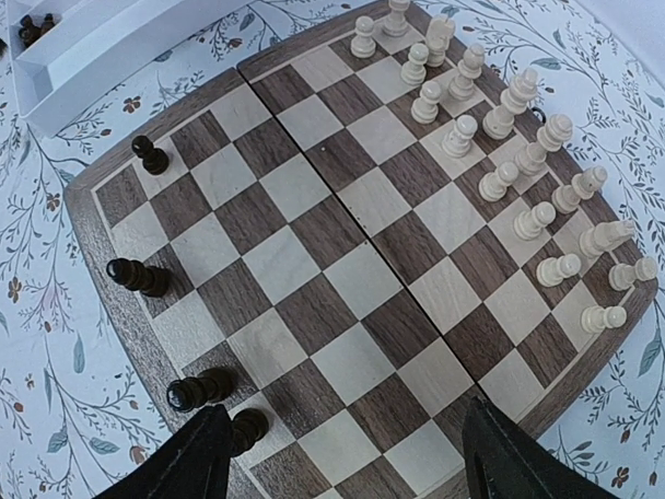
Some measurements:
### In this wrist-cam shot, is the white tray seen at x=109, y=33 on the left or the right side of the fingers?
left

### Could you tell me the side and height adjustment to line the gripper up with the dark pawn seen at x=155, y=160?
left by 10.6 cm / up by 4.3 cm

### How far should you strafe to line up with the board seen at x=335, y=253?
left by 0.4 cm

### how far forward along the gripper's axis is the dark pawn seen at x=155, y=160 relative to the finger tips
12.9 cm

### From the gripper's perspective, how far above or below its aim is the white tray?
up by 14.3 cm

